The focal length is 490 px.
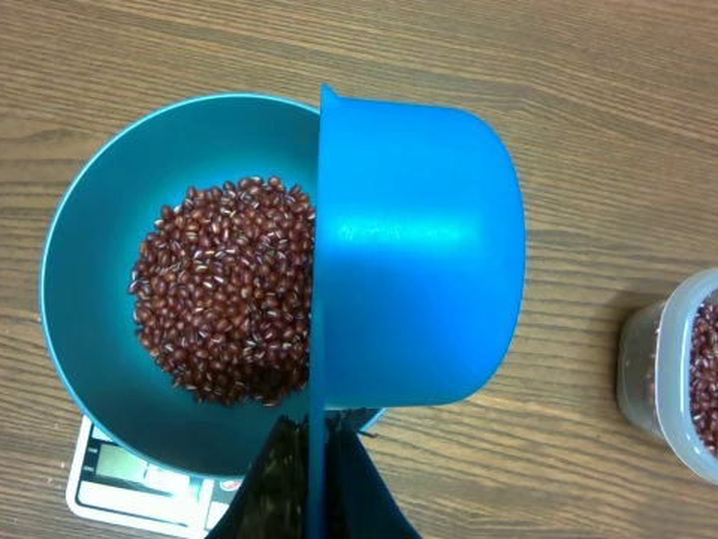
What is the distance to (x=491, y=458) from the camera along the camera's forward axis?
1.025 feet

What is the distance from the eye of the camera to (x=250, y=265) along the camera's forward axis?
24.7cm

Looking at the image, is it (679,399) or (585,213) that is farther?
(585,213)

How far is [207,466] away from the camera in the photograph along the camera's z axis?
194 millimetres

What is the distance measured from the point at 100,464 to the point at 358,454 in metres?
0.247

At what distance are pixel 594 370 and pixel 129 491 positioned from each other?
0.298 m

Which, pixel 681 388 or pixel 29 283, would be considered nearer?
pixel 681 388

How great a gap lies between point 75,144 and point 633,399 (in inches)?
15.16

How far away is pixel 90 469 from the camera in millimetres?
259

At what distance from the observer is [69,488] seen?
25.8 centimetres

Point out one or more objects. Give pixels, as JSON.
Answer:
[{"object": "blue scoop", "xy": [419, 256]}, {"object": "clear tub", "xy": [642, 373]}]

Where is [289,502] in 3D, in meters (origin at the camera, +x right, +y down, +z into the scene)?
(-0.009, 0.030, 0.061)

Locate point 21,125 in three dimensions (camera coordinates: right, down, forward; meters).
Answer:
(-0.218, -0.093, 0.296)

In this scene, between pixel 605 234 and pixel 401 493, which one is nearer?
pixel 401 493

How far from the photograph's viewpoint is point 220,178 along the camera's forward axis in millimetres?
263

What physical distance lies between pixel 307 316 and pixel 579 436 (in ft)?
0.665

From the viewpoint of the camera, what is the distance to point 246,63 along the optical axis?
32.6 cm

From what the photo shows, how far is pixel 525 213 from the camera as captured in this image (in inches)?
13.44
